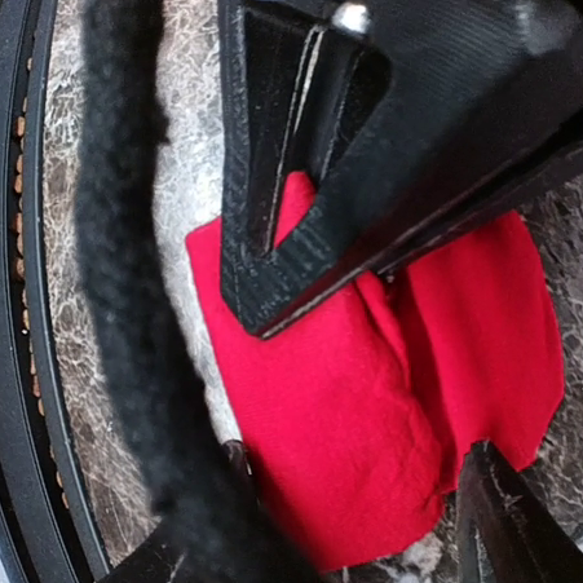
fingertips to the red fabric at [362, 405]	1.3 cm
